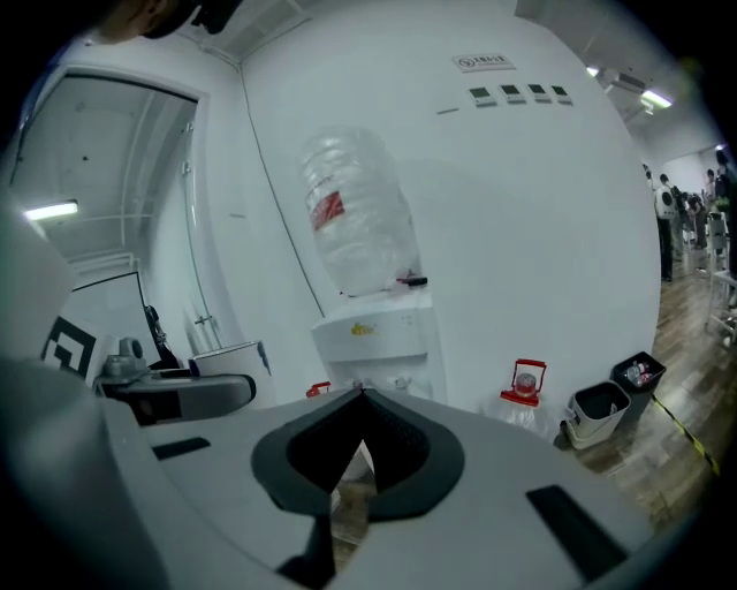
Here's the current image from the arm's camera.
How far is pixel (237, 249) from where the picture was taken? About 67.3 cm.
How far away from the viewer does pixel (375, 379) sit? About 41.2 cm.
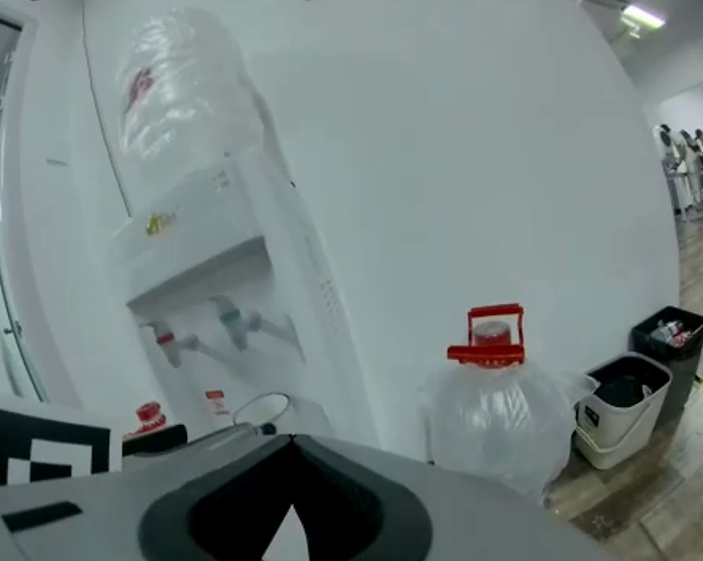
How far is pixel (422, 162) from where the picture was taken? About 49.7 cm.
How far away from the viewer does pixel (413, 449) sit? About 53.0 cm.
